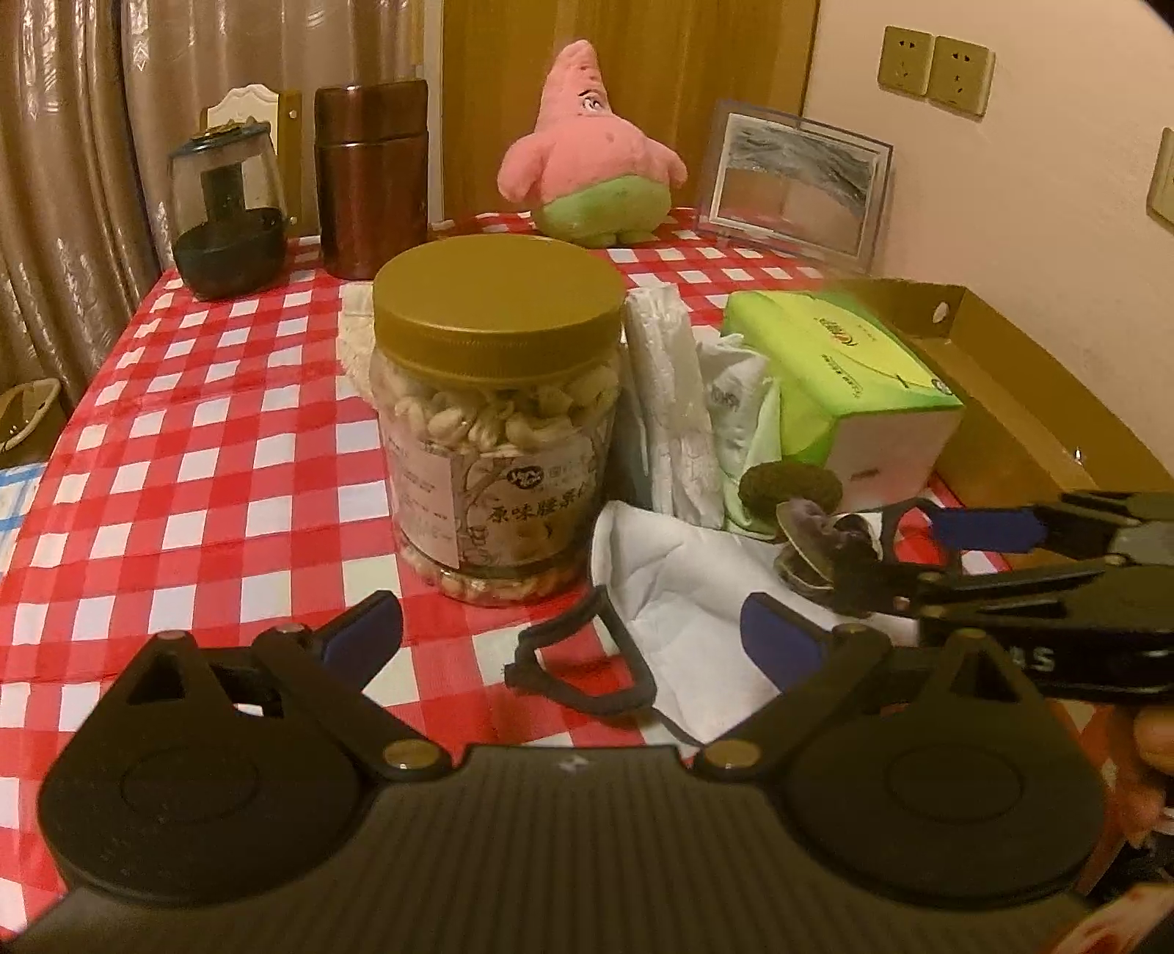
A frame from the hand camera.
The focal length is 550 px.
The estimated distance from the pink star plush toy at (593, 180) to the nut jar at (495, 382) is 16.3 inches.
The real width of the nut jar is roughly 3.5 inches.
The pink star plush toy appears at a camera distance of 19.4 inches.
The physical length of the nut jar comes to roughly 6.4 inches.
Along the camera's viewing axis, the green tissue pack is 9.2 inches out.
